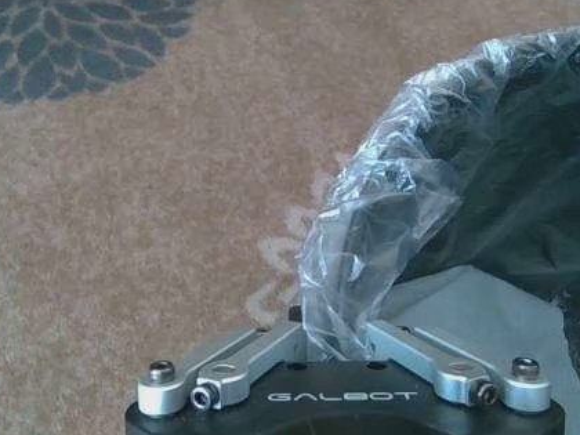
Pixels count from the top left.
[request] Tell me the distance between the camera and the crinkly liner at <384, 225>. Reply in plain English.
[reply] I'd estimate 16.9 cm.
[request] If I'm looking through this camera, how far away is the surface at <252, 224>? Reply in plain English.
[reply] That's 52.0 cm.
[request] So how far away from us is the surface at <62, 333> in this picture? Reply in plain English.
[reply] 44.2 cm from the camera.
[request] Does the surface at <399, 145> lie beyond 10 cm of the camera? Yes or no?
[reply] Yes.
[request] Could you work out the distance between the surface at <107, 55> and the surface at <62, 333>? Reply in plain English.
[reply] ~31.9 cm
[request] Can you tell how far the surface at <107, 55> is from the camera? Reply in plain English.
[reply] It's roughly 60.3 cm from the lens.
